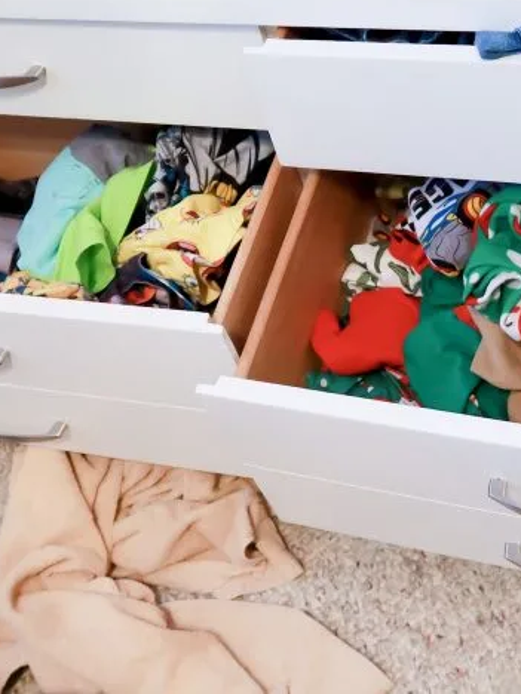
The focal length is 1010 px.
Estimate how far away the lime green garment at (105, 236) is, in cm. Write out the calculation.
Edges: (133, 166), (88, 294)
Real span ≈ 13.7 cm
Span in the image = √((133 - 88)² + (294 - 166)²) = 136 px
Depth = focal length × real span / span in the image = 1010 × 13.7 / 136 = 101.7 cm
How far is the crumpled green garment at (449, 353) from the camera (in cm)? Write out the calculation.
Edges: (430, 269), (491, 419)
Real span ≈ 14.7 cm
Span in the image = √((491 - 430)² + (419 - 269)²) = 162 px
Depth = focal length × real span / span in the image = 1010 × 14.7 / 162 = 91.6 cm
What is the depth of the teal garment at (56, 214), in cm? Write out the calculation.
Edges: (82, 161), (20, 270)
Real span ≈ 13.3 cm
Span in the image = √((82 - 20)² + (270 - 161)²) = 125 px
Depth = focal length × real span / span in the image = 1010 × 13.3 / 125 = 107.5 cm
